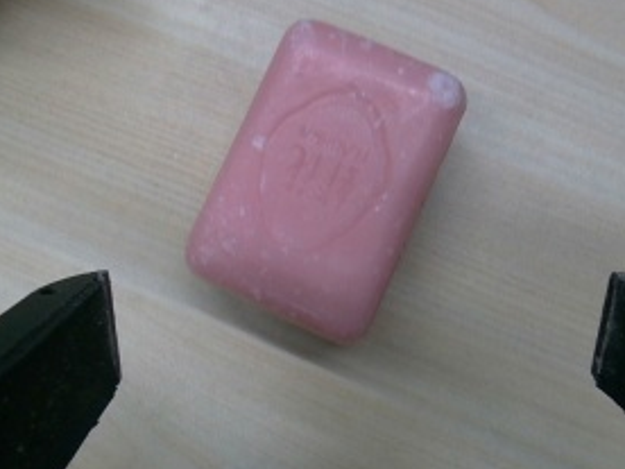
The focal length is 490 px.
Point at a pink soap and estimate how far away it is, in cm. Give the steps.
Location: (347, 130)
Edge pixels: (268, 306), (384, 45)
Apparent size = √((384 − 268)² + (306 − 45)²) = 286 px
Physical size ≈ 7.5 cm
Depth = focal length × physical size / apparent size = 490 × 7.5 / 286 = 12.8 cm
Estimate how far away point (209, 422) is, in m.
0.154
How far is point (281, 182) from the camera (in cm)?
12.8
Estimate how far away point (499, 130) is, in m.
0.154
